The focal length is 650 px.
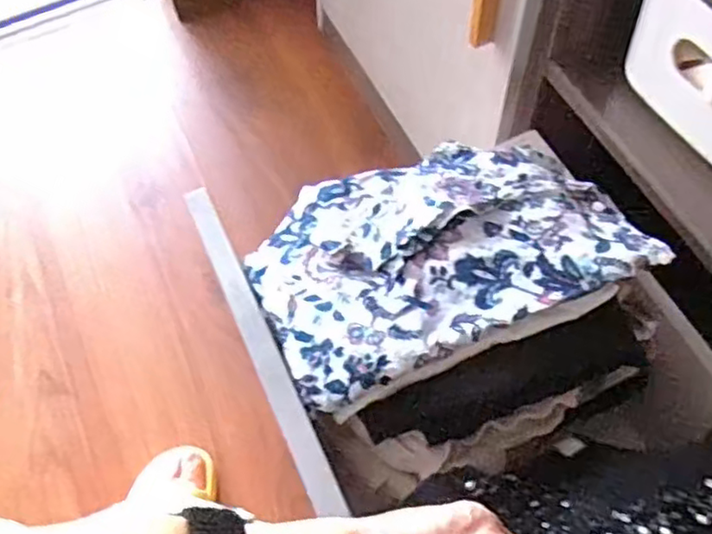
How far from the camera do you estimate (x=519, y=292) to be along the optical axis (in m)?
0.445

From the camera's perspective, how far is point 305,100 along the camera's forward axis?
1.071 meters

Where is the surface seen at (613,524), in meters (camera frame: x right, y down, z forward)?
(0.153, 0.153, 0.386)

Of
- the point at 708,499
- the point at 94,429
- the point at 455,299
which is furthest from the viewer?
the point at 94,429

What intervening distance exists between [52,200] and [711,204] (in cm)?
90.2

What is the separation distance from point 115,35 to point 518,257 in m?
1.015

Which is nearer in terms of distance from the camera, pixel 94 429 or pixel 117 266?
pixel 94 429

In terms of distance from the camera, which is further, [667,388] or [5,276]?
[5,276]

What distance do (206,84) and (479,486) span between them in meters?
0.862

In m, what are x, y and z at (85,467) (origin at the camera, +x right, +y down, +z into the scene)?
(-0.337, 0.251, 0.810)

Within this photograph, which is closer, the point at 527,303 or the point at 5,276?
the point at 527,303

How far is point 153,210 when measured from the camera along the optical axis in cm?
97.4

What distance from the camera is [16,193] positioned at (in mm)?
1020

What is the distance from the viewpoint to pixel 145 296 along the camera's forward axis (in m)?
0.905

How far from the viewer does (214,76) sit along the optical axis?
1080mm

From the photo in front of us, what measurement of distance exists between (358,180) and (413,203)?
62 mm

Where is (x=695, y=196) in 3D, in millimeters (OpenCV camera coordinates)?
(264, -55, 505)

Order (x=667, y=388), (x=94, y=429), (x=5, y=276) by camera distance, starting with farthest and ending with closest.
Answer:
(x=5, y=276) > (x=94, y=429) > (x=667, y=388)

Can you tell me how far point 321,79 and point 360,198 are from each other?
629 mm

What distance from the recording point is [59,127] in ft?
3.779

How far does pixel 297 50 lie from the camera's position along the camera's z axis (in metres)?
1.098

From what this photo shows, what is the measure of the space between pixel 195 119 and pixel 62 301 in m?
0.355

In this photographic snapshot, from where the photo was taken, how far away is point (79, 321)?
35.21 inches
